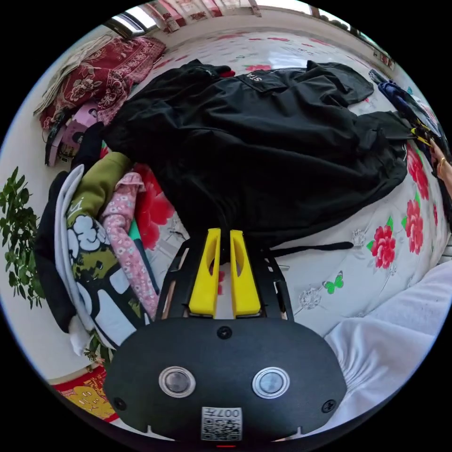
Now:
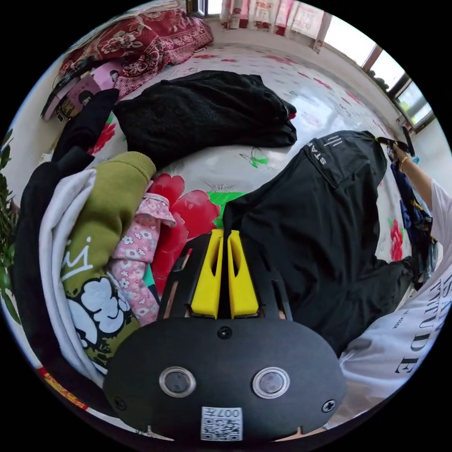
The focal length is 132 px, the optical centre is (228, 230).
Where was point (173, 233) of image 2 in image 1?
[147, 196]
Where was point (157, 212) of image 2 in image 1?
[129, 181]
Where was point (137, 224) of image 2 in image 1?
[118, 194]
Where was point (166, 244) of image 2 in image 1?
[144, 205]
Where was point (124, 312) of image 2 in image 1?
[100, 242]
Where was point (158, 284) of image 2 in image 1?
[143, 238]
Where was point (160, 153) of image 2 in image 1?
[131, 148]
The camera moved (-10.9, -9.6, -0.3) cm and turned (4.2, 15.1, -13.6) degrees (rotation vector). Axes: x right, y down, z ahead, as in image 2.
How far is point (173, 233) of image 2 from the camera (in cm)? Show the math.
Match in image 1: (147, 196)
Lens distortion: too large to triangulate
Depth by eye ≈ 18.6 cm
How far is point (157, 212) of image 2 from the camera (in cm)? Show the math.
Match in image 1: (129, 181)
Lens distortion: too large to triangulate
Depth by eye ≈ 15.0 cm
